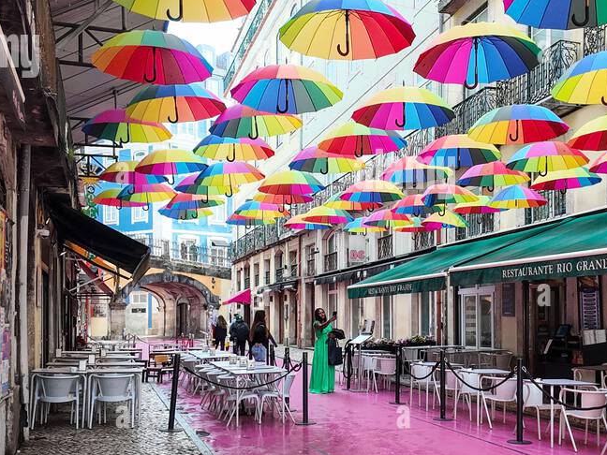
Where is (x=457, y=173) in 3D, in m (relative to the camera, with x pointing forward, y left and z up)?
(21.71, -4.02, 1.40)

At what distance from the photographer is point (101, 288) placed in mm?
33528

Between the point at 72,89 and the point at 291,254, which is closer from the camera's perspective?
the point at 72,89

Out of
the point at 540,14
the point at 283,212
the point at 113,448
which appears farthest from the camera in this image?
the point at 283,212

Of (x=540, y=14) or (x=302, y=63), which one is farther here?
(x=302, y=63)

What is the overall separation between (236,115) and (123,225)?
136 ft

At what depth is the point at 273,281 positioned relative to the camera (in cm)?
4735

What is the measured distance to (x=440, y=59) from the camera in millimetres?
10873

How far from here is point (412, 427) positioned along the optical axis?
12.6m

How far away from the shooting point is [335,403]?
53.2 ft

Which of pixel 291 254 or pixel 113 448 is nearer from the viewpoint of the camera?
pixel 113 448

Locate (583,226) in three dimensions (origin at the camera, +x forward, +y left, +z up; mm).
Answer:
(13885, -4730, 21)

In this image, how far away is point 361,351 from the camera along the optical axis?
19198mm

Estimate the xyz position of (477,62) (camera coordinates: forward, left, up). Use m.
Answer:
(10.73, -2.25, 2.14)

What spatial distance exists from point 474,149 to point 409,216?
6.62 meters

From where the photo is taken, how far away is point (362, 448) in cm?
1072

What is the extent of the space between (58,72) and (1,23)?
5.35m

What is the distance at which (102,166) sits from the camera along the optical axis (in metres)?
25.8

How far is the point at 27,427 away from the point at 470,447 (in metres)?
5.73

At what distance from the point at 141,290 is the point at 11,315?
5901cm

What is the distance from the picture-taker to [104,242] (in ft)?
55.7

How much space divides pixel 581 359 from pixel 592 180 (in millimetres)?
3786

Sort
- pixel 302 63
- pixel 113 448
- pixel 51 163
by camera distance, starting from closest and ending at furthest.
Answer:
pixel 113 448, pixel 51 163, pixel 302 63
